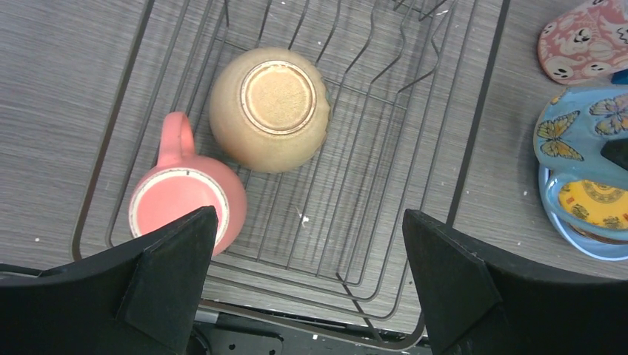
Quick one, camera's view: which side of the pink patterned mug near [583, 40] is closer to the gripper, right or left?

Left.

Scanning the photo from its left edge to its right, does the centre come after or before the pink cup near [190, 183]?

After.

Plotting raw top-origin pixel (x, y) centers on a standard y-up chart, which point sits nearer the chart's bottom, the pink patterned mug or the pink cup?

The pink patterned mug.

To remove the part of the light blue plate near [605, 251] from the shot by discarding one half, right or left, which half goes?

Right.

